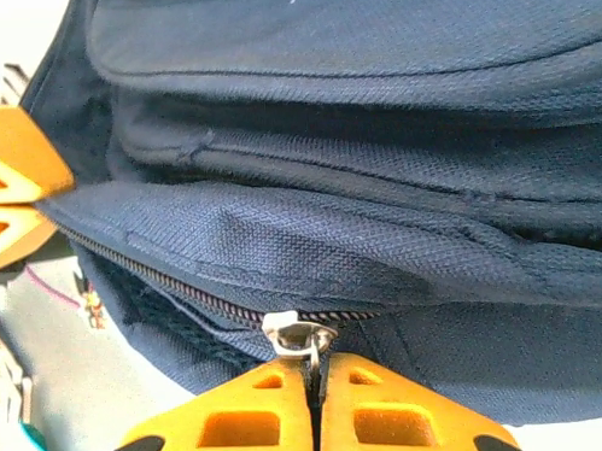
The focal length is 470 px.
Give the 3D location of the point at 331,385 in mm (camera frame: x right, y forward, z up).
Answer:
(5, 78, -26)

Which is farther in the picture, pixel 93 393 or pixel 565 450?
pixel 93 393

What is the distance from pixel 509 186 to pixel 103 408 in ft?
1.75

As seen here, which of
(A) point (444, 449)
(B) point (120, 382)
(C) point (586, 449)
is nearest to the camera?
(A) point (444, 449)

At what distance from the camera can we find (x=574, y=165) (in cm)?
9.0

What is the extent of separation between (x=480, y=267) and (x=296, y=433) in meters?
0.04

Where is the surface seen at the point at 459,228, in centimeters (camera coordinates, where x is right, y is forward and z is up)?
(3.1, 9.1, -0.1)

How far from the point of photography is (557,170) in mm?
91

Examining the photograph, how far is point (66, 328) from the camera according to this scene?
0.56 metres

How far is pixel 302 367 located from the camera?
0.280ft

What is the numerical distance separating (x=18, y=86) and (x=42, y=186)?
1.792 feet

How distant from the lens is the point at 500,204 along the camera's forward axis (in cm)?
9.2

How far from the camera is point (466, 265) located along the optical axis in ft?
0.29

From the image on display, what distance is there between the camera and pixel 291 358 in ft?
0.29

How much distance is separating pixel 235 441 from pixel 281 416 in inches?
0.40

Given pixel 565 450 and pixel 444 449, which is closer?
pixel 444 449

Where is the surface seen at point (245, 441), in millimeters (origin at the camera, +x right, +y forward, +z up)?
(-9, 75, -34)

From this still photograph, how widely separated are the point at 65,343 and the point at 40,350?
0.350 feet

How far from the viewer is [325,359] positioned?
0.09 meters

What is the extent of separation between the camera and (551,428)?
17.8 cm

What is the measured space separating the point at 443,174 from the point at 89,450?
0.60 m

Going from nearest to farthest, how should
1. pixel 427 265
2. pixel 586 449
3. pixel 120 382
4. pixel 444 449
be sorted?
pixel 444 449
pixel 427 265
pixel 586 449
pixel 120 382

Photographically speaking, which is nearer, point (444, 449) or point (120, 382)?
point (444, 449)
